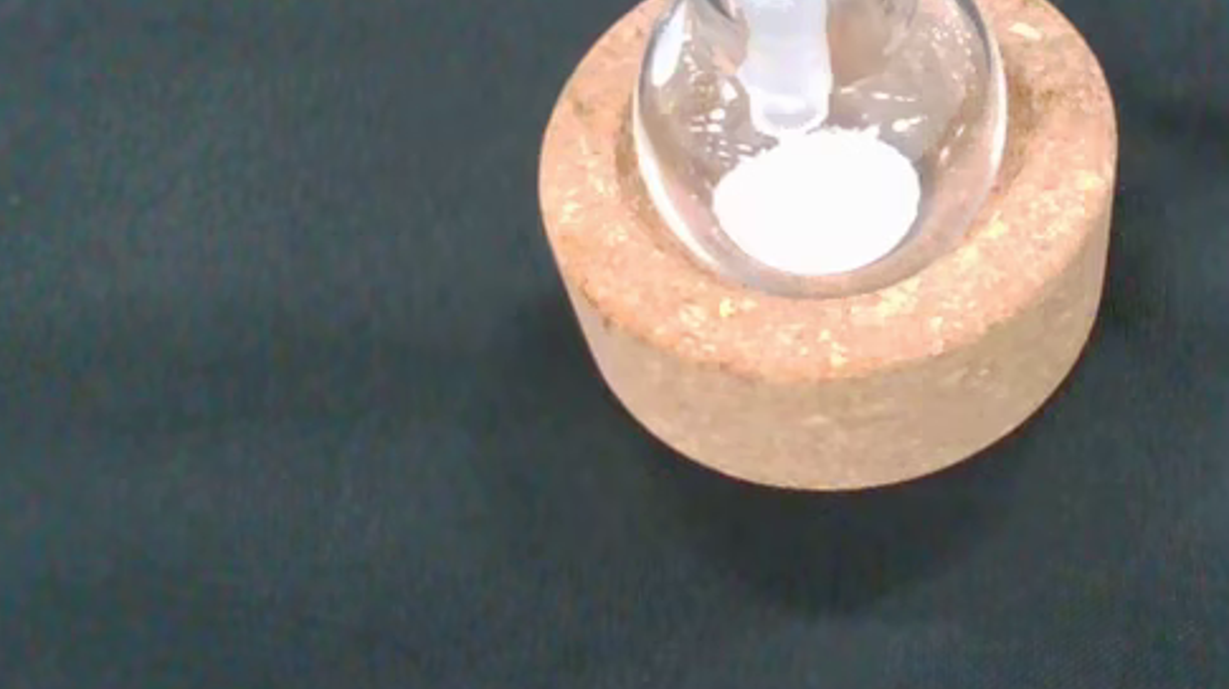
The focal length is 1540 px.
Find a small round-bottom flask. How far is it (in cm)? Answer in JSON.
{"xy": [824, 84], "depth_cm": 18.7}
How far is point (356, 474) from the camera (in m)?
0.220
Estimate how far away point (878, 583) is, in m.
0.200
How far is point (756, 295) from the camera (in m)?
0.193
